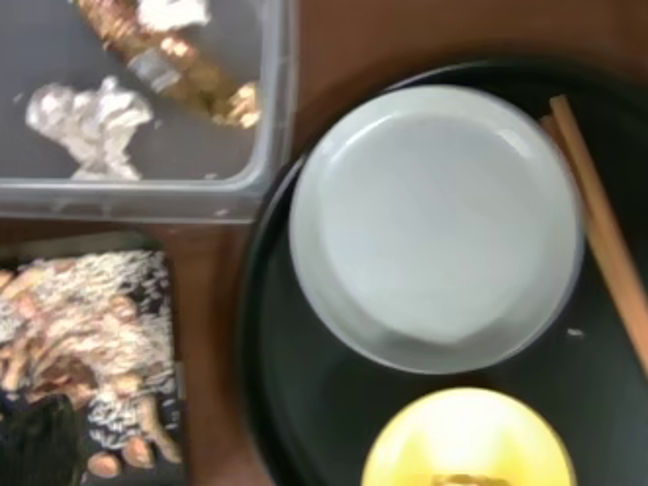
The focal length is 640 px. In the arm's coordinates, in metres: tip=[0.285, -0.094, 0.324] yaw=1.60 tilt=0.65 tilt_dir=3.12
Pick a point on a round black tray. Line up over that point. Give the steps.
Round black tray: at (325, 396)
Where the gripper would land: (372, 350)
Gap right in the picture ≈ -0.030 m
Gap up in the picture ≈ -0.030 m
Picture right, in the arm's axes = (cos(yaw), sin(yaw)) = (cos(1.60), sin(1.60)) = (-0.029, 1.000)
Picture up, in the arm's axes = (-sin(yaw), cos(yaw)) = (-1.000, -0.029)
Move = gap right * picture right + gap up * picture up = -0.030 * (-0.029, 1.000) + (-0.030) * (-1.000, -0.029) = (0.031, -0.029) m
Target = tip + move = (0.285, -0.094) + (0.031, -0.029) = (0.316, -0.123) m
Distance to move = sqrt(0.031^2 + (-0.029)^2) = 0.042 m
Lined up before the move (within 0.02 m)? 0.042 >= 0.02, so no
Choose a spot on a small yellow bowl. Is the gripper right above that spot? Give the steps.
Small yellow bowl: at (468, 483)
Where the gripper would land: (372, 350)
Gap right in the picture ≈ 0.063 m
Gap up in the picture ≈ -0.082 m
Picture right, in the arm's axes = (cos(yaw), sin(yaw)) = (cos(1.60), sin(1.60)) = (-0.029, 1.000)
Picture up, in the arm's axes = (-sin(yaw), cos(yaw)) = (-1.000, -0.029)
Move = gap right * picture right + gap up * picture up = 0.063 * (-0.029, 1.000) + (-0.082) * (-1.000, -0.029) = (0.080, 0.065) m
Target = tip + move = (0.285, -0.094) + (0.080, 0.065) = (0.365, -0.029) m
Distance to move = sqrt(0.080^2 + 0.065^2) = 0.103 m
Lined up (within 0.02 m)? 0.103 >= 0.02, so no
